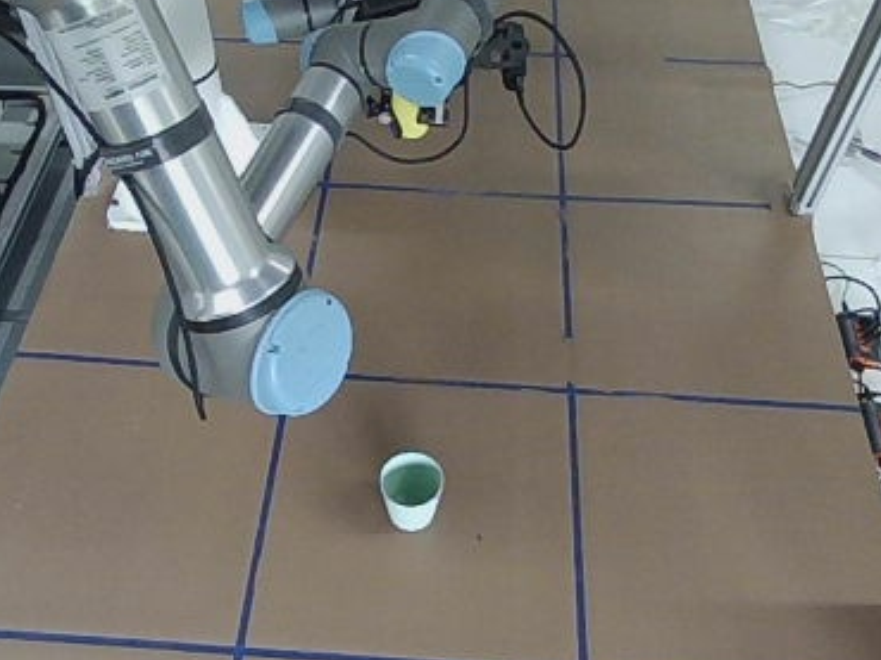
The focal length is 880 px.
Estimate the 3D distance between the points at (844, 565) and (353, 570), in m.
0.605
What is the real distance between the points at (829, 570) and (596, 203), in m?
0.687
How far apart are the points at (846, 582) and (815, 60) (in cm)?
128.0
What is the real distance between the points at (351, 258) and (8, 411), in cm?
54.7
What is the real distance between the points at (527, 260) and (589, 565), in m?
0.518
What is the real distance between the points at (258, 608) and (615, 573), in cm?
43.7
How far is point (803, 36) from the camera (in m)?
1.920
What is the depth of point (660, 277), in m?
1.365
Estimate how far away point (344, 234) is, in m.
1.410
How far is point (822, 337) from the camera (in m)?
1.296
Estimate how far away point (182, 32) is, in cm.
121.0
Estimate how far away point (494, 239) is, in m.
1.403
